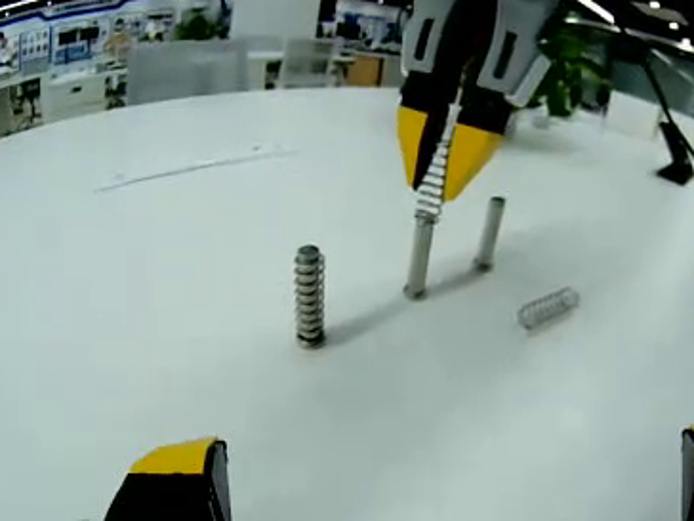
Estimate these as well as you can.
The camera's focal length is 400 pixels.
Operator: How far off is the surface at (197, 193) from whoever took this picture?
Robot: 41.6 centimetres
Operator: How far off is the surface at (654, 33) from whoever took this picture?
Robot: 406.5 centimetres
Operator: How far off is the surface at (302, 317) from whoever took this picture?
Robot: 22.1 centimetres
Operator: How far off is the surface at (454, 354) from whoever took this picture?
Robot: 22.6 centimetres
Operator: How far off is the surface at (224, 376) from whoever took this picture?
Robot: 20.6 centimetres
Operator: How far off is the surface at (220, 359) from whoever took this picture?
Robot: 21.7 centimetres
